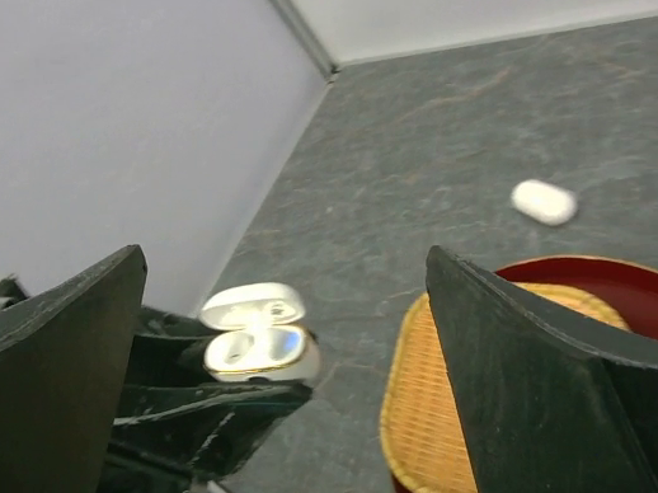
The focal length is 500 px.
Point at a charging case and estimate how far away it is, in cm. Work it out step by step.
Location: (263, 344)
Endpoints: (257, 283), (261, 380)
Size in pixels = √((261 - 257)² + (380 - 283)²) = 97 px
Physical size ≈ 4.4 cm
Depth = focal length × physical size / size in pixels = 500 × 4.4 / 97 = 22.7 cm
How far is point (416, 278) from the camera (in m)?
0.58
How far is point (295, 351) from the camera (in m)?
0.23
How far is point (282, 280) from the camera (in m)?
0.70
